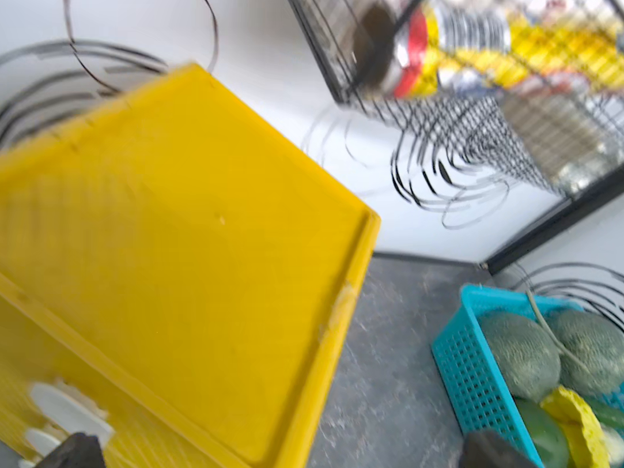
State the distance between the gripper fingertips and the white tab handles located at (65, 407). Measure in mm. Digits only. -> 125
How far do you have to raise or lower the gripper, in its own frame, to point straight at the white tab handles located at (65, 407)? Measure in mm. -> down by 57
